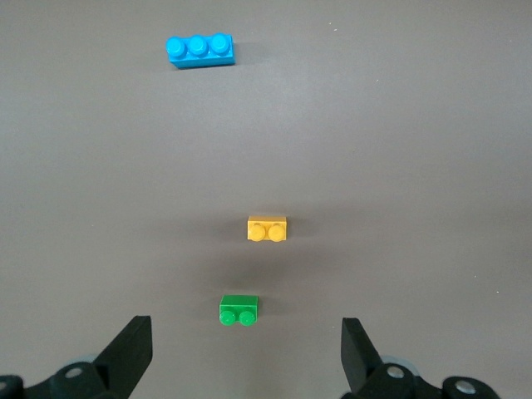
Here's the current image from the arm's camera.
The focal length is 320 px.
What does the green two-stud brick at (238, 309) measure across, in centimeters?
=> 6.3 centimeters
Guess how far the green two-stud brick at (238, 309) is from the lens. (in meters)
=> 0.534 meters
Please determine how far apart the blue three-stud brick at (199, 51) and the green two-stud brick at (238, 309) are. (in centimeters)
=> 40.4 centimeters
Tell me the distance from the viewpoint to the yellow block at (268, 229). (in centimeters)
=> 50.9 centimeters
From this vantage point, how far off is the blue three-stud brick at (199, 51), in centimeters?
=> 45.6 centimeters
